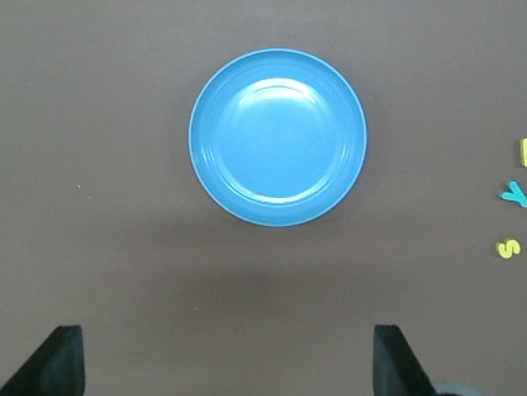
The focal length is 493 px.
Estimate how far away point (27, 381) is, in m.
0.116
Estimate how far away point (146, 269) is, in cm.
58.7
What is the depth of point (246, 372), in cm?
59.5
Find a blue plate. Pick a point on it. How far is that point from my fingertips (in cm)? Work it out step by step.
Where the fingertips would meet: at (230, 336), depth ≈ 16.4 cm
Blue plate: at (279, 136), depth ≈ 56.4 cm
Forward = object depth − fingertip depth = 56.4 − 16.4 = 40.0 cm
Right of the fingertips ≈ 3.1 cm
Down from the fingertips ≈ -7.8 cm
Straight-line distance = √(forward² + right² + down²) = √(40.0² + 3.1² + (-7.8)²) = 40.9 cm
